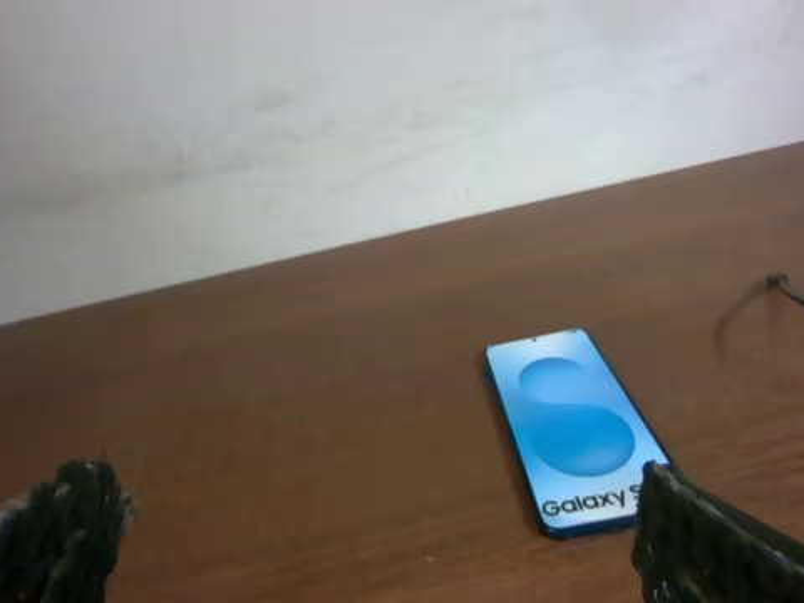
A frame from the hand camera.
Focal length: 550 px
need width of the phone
Roughly 7.5 centimetres.

